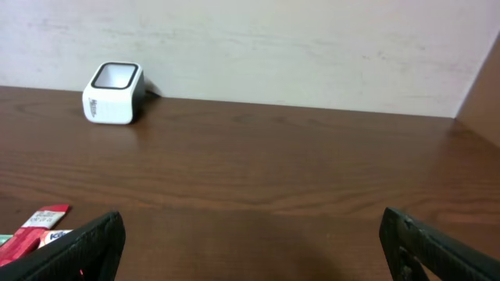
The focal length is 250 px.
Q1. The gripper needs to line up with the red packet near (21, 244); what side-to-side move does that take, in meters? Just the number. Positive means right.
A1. -0.223

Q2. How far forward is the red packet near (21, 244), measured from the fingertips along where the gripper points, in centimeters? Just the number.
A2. 10.8

